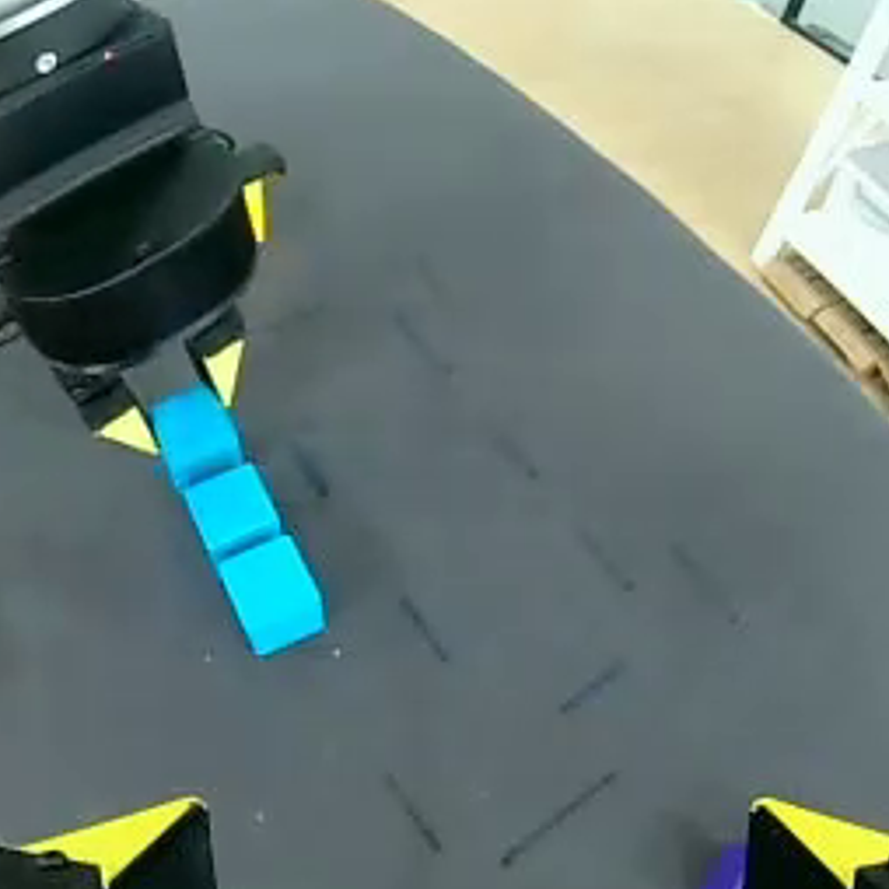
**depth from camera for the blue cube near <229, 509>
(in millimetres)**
271 millimetres.

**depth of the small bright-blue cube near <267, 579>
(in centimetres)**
25.9 centimetres.

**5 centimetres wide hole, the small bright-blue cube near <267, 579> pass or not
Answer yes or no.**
Yes.

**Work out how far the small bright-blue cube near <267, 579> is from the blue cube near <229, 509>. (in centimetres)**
3.5 centimetres.

